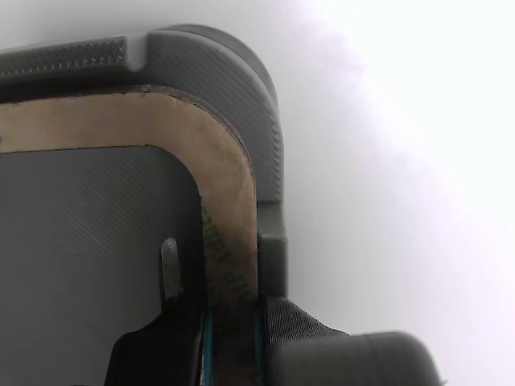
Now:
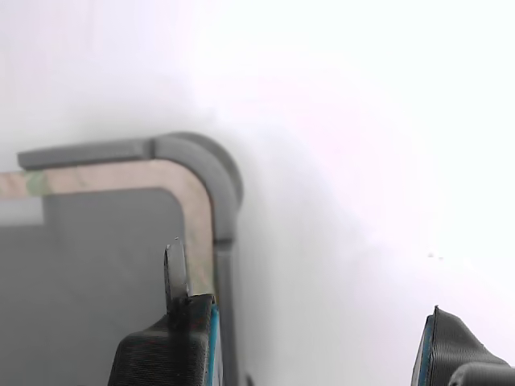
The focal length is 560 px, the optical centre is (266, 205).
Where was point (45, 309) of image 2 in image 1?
out of view
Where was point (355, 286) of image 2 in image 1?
[421, 250]
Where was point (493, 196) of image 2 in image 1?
out of view
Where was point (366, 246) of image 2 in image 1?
[442, 198]
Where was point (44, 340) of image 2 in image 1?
out of view
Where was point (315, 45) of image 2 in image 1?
out of view
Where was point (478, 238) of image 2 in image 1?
out of view
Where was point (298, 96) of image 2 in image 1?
out of view
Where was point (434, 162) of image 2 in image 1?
out of view
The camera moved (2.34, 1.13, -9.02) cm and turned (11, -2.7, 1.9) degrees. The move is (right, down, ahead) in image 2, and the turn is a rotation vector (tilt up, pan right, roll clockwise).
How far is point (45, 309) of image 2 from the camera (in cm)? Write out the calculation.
Same point in image 1: out of view, so can't triangulate
Estimated depth ~ 23.6 cm
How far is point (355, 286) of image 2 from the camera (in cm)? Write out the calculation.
Same point in image 1: (421, 250)
Lens distortion: too large to triangulate
Estimated depth ~ 28.4 cm
